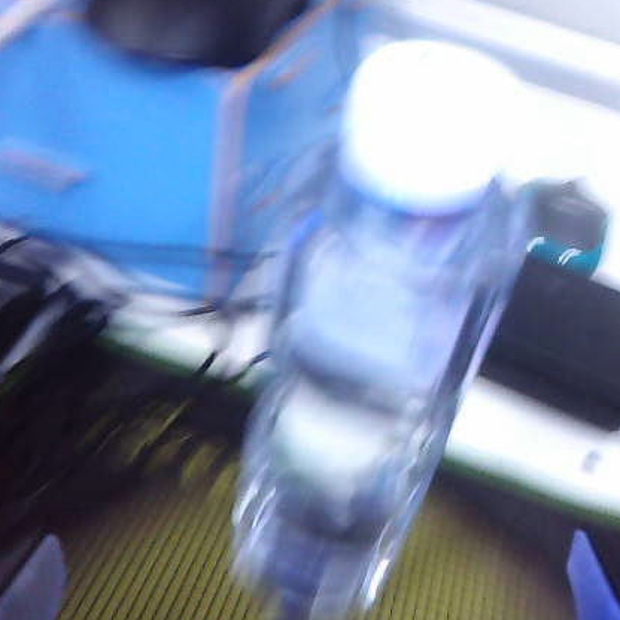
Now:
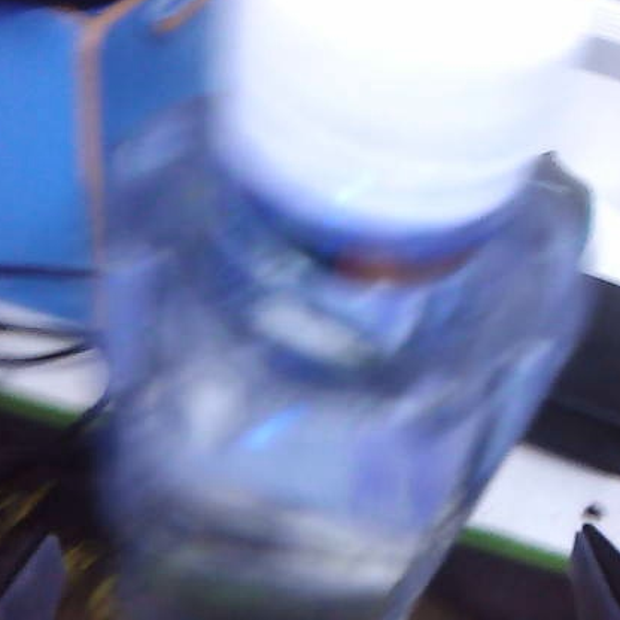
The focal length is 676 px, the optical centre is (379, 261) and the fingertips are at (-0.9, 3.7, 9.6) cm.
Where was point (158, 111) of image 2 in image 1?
[278, 138]
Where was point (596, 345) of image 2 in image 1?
[600, 332]
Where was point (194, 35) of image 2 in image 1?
[300, 84]
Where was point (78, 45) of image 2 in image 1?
[225, 94]
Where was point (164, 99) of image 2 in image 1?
[281, 130]
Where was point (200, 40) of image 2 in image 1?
[304, 88]
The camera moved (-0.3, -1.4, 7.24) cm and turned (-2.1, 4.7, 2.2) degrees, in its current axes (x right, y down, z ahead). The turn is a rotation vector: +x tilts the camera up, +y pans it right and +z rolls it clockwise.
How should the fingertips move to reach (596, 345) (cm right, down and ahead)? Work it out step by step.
Match in image 1: (600, 332)
Lens distortion: small
Corrected for the turn = (600, 332) rotated by (2.1, -4.7, -2.2) degrees = (542, 298)
Parallax in x = 542 - 596 = -54 px
Pixels from centre = 542 - 379 = 163 px
Depth = (focal length × move right - pixels from centre × move ahead) / parallax = (676 × (-0.3) - 163 × 7.24) / (-54) = (-202.8 - 1180.12) / (-54) = -1382.92 / (-54) = 25.6 cm
Right of the camera = (x - centre x) × depth / focal length = (596 - 379) × 25.6 / 676 = 8.2 cm
Down from the camera = (y - centre y) × depth / focal length = (345 - 261) × 25.6 / 676 = 3.2 cm
From the fingertips = (right, down, depth) - fingertips = (8.2, 3.2, 25.6) - (-0.9, 3.7, 9.6) = (9.1, -0.5, 16.0) cm
Between the fingers? no
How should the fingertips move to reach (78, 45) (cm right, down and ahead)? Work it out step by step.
Match in image 1: (225, 94)
Lens distortion: small
Corrected for the turn = (225, 94) rotated by (2.1, -4.7, -2.2) degrees = (157, 71)
Parallax in x = 157 - 78 = 79 px
Pixels from centre = 157 - 379 = -222 px
Depth = (focal length × move right - pixels from centre × move ahead) / parallax = (676 × (-0.3) - (-222) × 7.24) / 79 = (-202.8 - (-1607.28)) / 79 = 1404.48 / 79 = 17.8 cm
Right of the camera = (x - centre x) × depth / focal length = (78 - 379) × 17.8 / 676 = -7.9 cm
Down from the camera = (y - centre y) × depth / focal length = (45 - 261) × 17.8 / 676 = -5.7 cm
From the fingertips = (right, down, depth) - fingertips = (-7.9, -5.7, 17.8) - (-0.9, 3.7, 9.6) = (-7.0, -9.4, 8.2) cm
Between the fingers? no
